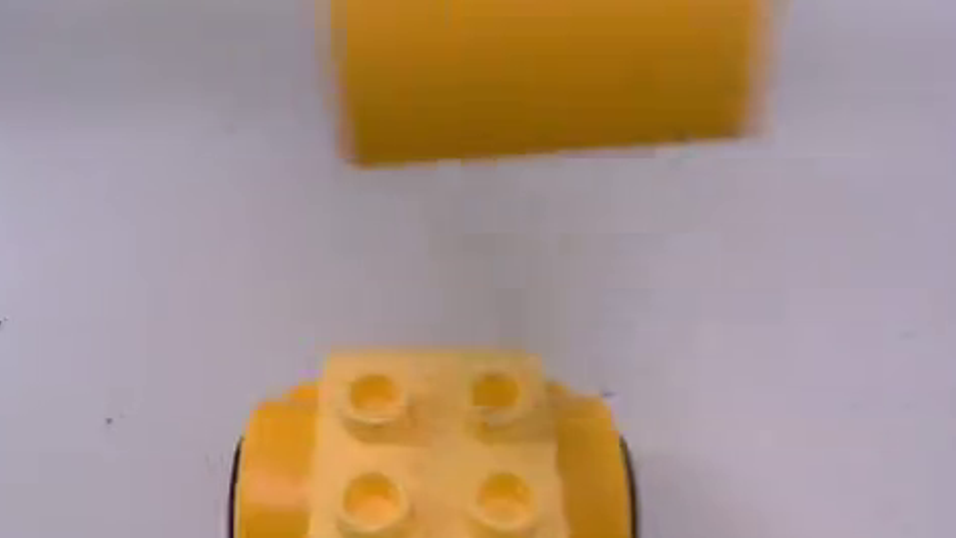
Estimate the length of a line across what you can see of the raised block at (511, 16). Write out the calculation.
Actual size ≈ 3.3 cm
Edge pixels: (331, 16), (766, 16)
Apparent size = 766 - 331 = 435 px
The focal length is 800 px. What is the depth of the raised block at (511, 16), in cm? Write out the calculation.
Depth = focal length · actual size / apparent size = 800 · 3.3 / 435 = 6.1 cm
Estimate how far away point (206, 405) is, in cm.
16.3
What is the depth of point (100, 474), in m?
0.150
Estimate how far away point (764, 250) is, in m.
0.200
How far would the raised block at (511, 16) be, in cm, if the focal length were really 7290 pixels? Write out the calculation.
Depth = focal length · actual size / apparent size = 7290 · 3.3 / 435 = 55.3 cm
